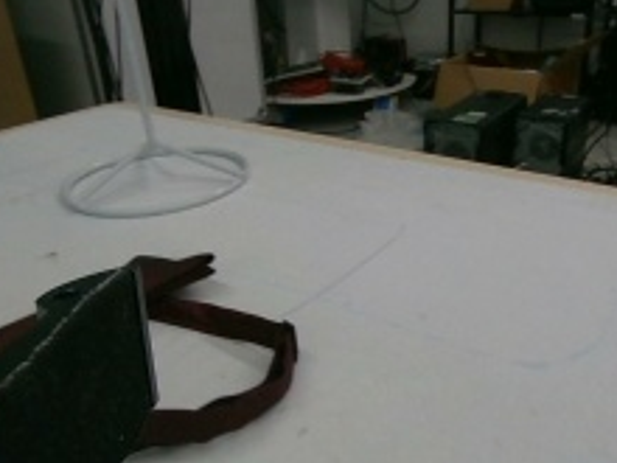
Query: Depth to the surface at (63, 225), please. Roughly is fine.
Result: roughly 0.42 meters
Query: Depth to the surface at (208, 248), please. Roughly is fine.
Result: roughly 0.37 meters
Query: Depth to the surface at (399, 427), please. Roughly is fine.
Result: roughly 0.22 meters
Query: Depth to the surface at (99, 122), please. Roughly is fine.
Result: roughly 0.67 meters
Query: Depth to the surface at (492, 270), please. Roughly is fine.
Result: roughly 0.31 meters
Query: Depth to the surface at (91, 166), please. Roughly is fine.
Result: roughly 0.51 meters
